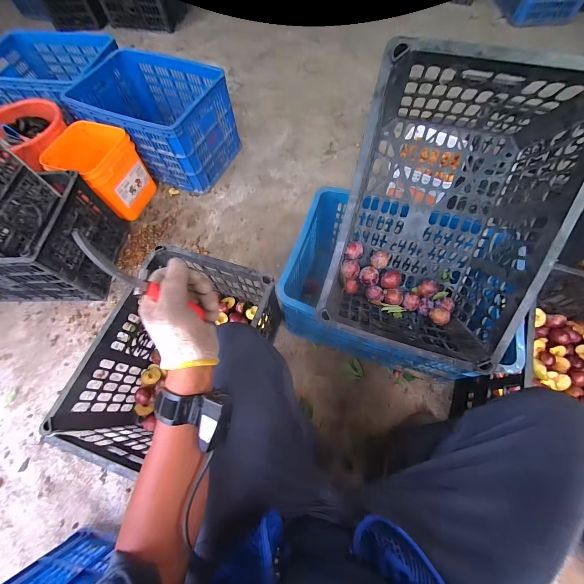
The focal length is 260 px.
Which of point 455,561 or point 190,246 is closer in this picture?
point 455,561

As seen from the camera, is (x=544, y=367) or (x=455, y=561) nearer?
(x=455, y=561)

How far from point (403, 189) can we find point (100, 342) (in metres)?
0.84

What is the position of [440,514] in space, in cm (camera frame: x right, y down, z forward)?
(23.8, 35.8, 42.3)

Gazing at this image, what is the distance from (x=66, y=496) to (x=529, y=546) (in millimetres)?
1027

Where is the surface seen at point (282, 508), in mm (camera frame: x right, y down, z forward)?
(-13, 303, 368)

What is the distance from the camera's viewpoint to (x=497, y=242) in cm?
57.9

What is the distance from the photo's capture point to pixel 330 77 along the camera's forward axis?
1.44 meters

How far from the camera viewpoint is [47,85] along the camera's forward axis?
41.91 inches

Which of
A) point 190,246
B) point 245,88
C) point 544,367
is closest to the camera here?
point 544,367

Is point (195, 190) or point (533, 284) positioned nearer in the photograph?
point (533, 284)

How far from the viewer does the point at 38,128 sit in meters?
1.08

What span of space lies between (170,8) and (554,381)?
2.70 meters

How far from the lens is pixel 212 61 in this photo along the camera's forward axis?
1.56 meters

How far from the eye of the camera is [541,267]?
42.9cm

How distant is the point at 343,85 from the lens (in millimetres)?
1429

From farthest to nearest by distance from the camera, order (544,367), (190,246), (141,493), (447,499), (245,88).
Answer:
1. (245,88)
2. (190,246)
3. (544,367)
4. (447,499)
5. (141,493)

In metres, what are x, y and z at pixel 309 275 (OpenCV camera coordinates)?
(0.054, -0.050, 0.809)

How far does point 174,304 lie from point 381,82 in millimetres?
460

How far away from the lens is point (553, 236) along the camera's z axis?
42.7 cm

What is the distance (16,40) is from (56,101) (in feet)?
1.64

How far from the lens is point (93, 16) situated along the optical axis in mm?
1743

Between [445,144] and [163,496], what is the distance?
0.85 metres
